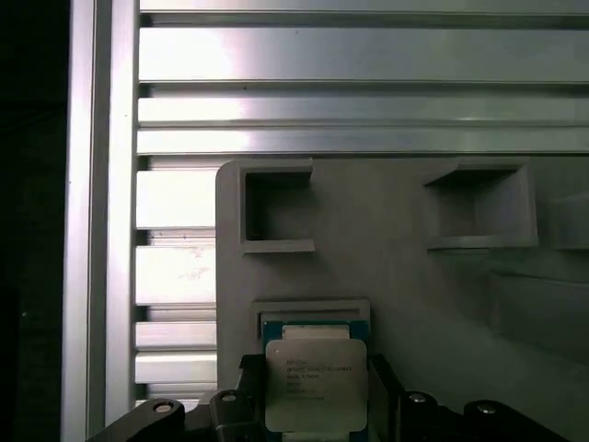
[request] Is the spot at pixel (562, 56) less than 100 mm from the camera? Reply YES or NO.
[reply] NO
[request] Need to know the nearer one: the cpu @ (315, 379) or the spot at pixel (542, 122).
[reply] the cpu @ (315, 379)
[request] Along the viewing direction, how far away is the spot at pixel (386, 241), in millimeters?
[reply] 189 mm
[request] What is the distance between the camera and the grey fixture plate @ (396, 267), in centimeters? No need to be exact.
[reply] 19 cm
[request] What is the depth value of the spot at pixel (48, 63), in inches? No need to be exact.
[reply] 40 in
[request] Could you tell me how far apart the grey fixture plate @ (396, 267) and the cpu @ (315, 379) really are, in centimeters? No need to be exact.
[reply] 7 cm
